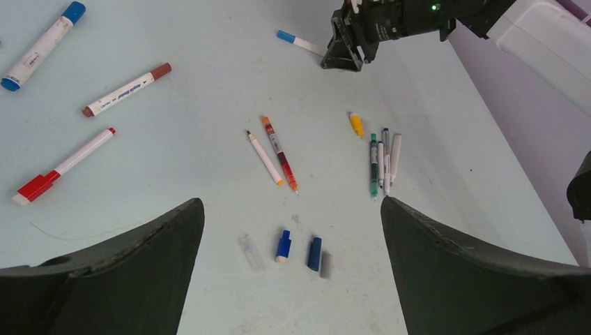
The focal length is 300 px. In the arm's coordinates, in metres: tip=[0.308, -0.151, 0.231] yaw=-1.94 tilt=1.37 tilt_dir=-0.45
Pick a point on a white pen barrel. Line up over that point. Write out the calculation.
White pen barrel: pixel (105, 135)
Where the gripper would land: (215, 268)
Offset right in the image ~ -0.140 m
Offset up in the image ~ 0.131 m
Image right, in the arm's axes = (cos(yaw), sin(yaw)) = (cos(-1.94), sin(-1.94)) = (-0.361, -0.933)
Image up, in the arm's axes = (-sin(yaw), cos(yaw)) = (0.933, -0.361)
Move = offset right * image right + offset up * image up = -0.140 * (-0.361, -0.933) + 0.131 * (0.933, -0.361) = (0.173, 0.083) m
New position = tip + move = (0.308, -0.151) + (0.173, 0.083) = (0.481, -0.068) m
Distance to move = sqrt(0.173**2 + 0.083**2) = 0.192 m
Already lined up (within 0.02 m)? 0.192 >= 0.02, so no
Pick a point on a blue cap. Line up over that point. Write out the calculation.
Blue cap: pixel (316, 242)
Where the gripper would land: (215, 268)
Offset right in the image ~ 0.123 m
Offset up in the image ~ 0.039 m
Image right, in the arm's axes = (cos(yaw), sin(yaw)) = (cos(-1.94), sin(-1.94)) = (-0.361, -0.933)
Image up, in the arm's axes = (-sin(yaw), cos(yaw)) = (0.933, -0.361)
Move = offset right * image right + offset up * image up = 0.123 * (-0.361, -0.933) + 0.039 * (0.933, -0.361) = (-0.008, -0.129) m
New position = tip + move = (0.308, -0.151) + (-0.008, -0.129) = (0.300, -0.280) m
Distance to move = sqrt((-0.008)**2 + (-0.129)**2) = 0.129 m
Already lined up (within 0.02 m)? 0.129 >= 0.02, so no
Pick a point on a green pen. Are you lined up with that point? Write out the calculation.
Green pen: pixel (372, 143)
Where the gripper would land: (215, 268)
Offset right in the image ~ 0.233 m
Offset up in the image ~ 0.217 m
Image right, in the arm's axes = (cos(yaw), sin(yaw)) = (cos(-1.94), sin(-1.94)) = (-0.361, -0.933)
Image up, in the arm's axes = (-sin(yaw), cos(yaw)) = (0.933, -0.361)
Move = offset right * image right + offset up * image up = 0.233 * (-0.361, -0.933) + 0.217 * (0.933, -0.361) = (0.118, -0.296) m
New position = tip + move = (0.308, -0.151) + (0.118, -0.296) = (0.426, -0.447) m
Distance to move = sqrt(0.118**2 + (-0.296)**2) = 0.319 m
Lined up (within 0.02 m)? 0.319 >= 0.02, so no
